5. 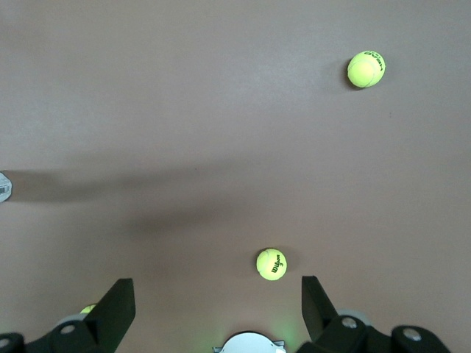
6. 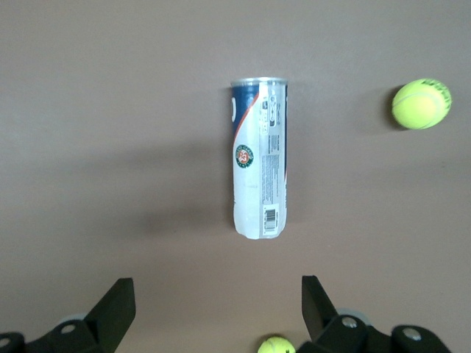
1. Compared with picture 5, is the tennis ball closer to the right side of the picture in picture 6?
yes
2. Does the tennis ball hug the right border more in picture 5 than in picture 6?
no
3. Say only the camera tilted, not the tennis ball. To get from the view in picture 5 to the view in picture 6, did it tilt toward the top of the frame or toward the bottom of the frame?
toward the bottom of the frame
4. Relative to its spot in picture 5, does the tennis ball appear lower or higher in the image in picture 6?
higher
